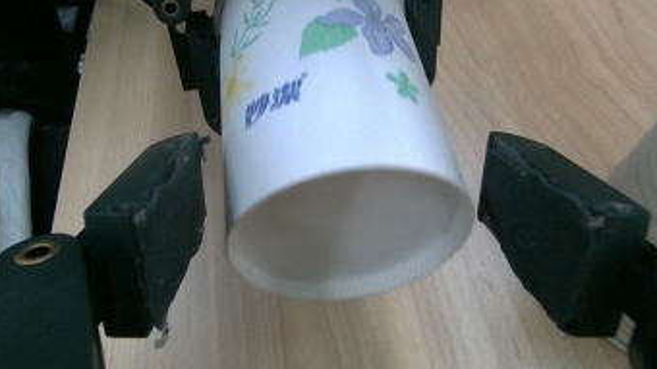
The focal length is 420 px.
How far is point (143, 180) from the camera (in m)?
0.077
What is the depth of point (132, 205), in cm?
6.7
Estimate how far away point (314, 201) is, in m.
0.076
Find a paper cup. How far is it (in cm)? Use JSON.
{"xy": [350, 211], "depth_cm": 7.9}
